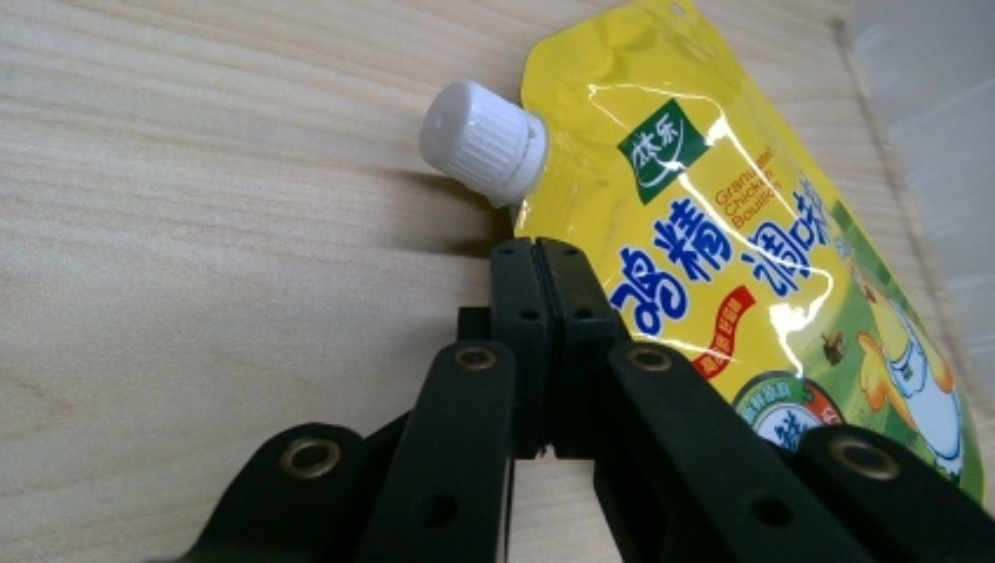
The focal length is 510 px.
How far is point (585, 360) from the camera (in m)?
0.08
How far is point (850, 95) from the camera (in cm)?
24.7
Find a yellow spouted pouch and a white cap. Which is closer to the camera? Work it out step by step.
Yellow spouted pouch: at (665, 174), depth ≈ 12.1 cm
White cap: at (482, 134), depth ≈ 9.6 cm
Depths: 9.6 < 12.1
Closer: white cap
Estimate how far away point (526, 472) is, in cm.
11.7
